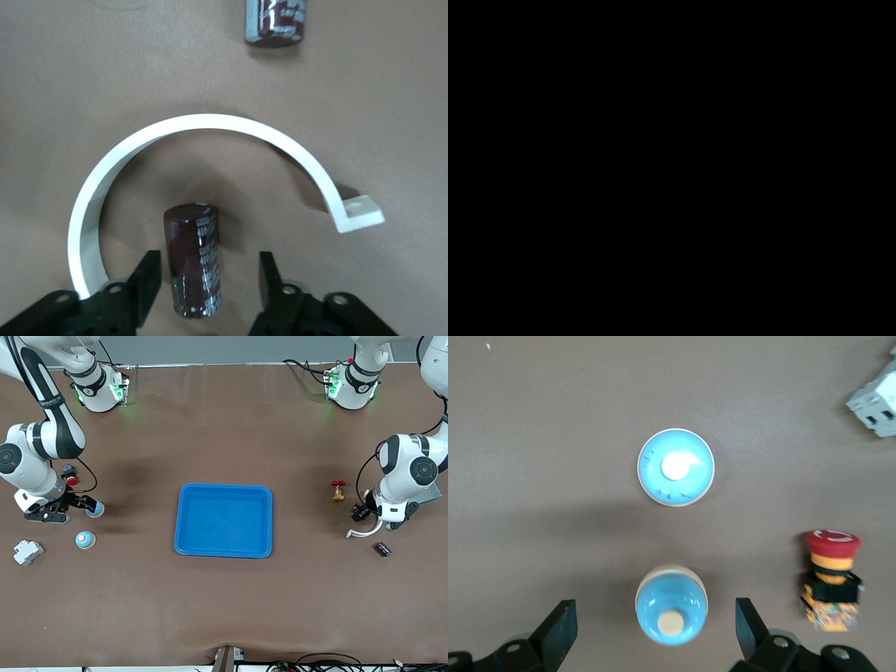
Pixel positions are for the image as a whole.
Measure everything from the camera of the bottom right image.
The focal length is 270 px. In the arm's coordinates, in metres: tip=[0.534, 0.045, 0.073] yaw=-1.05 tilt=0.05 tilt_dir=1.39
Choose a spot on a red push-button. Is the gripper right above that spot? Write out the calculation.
Red push-button: pixel (831, 577)
Where the gripper would land: (661, 573)
Offset right in the image ≈ 0.132 m
Offset up in the image ≈ -0.002 m
Image right, in the arm's axes = (cos(yaw), sin(yaw)) = (cos(-1.05), sin(-1.05)) = (0.498, -0.867)
Image up, in the arm's axes = (-sin(yaw), cos(yaw)) = (0.867, 0.498)
Move = offset right * image right + offset up * image up = 0.132 * (0.498, -0.867) + (-0.002) * (0.867, 0.498) = (0.064, -0.115) m
Goal = tip + move = (0.534, 0.045) + (0.064, -0.115) = (0.598, -0.070) m
Length of the move = sqrt(0.064^2 + (-0.115)^2) = 0.132 m
Lined up (within 0.02 m)? 0.132 >= 0.02, so no
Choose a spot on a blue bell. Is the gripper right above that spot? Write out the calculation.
Blue bell: pixel (673, 605)
Where the gripper would land: (661, 573)
Offset right in the image ≈ 0.010 m
Offset up in the image ≈ -0.017 m
Image right, in the arm's axes = (cos(yaw), sin(yaw)) = (cos(-1.05), sin(-1.05)) = (0.498, -0.867)
Image up, in the arm's axes = (-sin(yaw), cos(yaw)) = (0.867, 0.498)
Move = offset right * image right + offset up * image up = 0.010 * (0.498, -0.867) + (-0.017) * (0.867, 0.498) = (-0.010, -0.017) m
Goal = tip + move = (0.534, 0.045) + (-0.010, -0.017) = (0.524, 0.028) m
Length of the move = sqrt((-0.010)^2 + (-0.017)^2) = 0.01972 m
Lined up (within 0.02 m)? 0.01972 < 0.02, so yes
